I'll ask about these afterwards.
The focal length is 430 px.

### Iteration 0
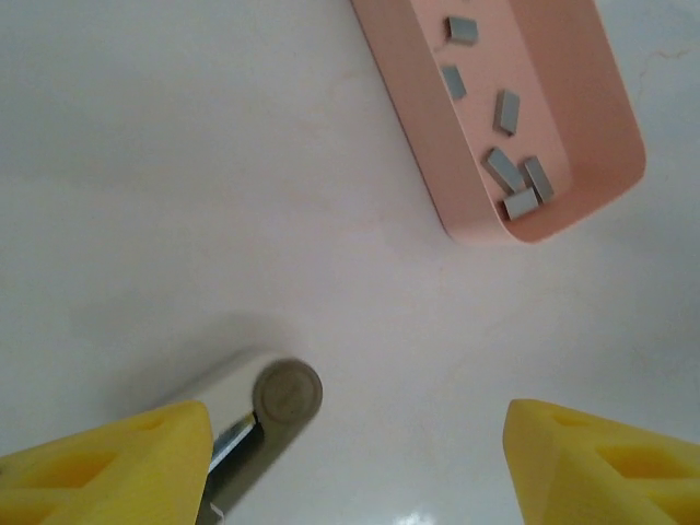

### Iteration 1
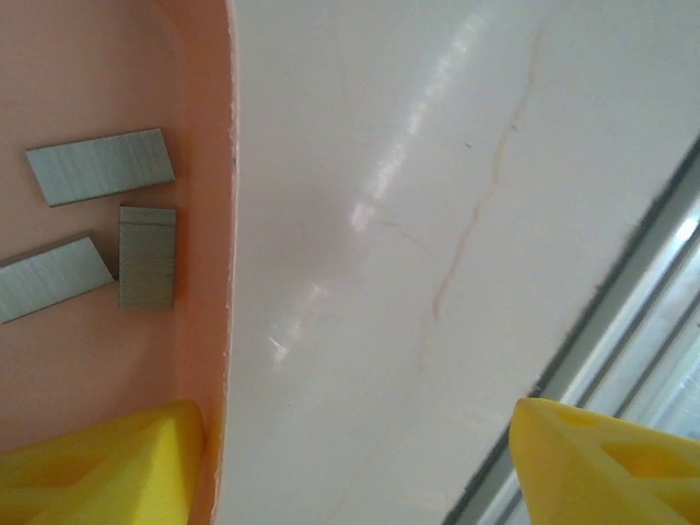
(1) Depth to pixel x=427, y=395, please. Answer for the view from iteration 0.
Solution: 211 mm
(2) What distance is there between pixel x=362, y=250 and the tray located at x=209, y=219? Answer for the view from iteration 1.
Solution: 45 mm
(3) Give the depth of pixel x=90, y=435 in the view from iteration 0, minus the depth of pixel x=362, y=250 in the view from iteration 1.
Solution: -55 mm
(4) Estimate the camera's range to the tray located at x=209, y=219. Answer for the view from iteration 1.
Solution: 109 mm
